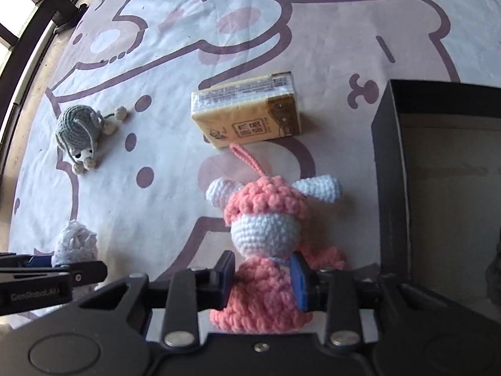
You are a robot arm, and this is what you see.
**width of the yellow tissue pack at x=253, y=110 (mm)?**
Somewhere near 72 mm.

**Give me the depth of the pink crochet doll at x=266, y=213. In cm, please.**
Close to 14.1 cm.

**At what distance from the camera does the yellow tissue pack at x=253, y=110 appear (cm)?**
Maybe 18.7 cm.

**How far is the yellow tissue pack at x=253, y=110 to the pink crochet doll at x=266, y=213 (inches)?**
I'd say 3.2 in.

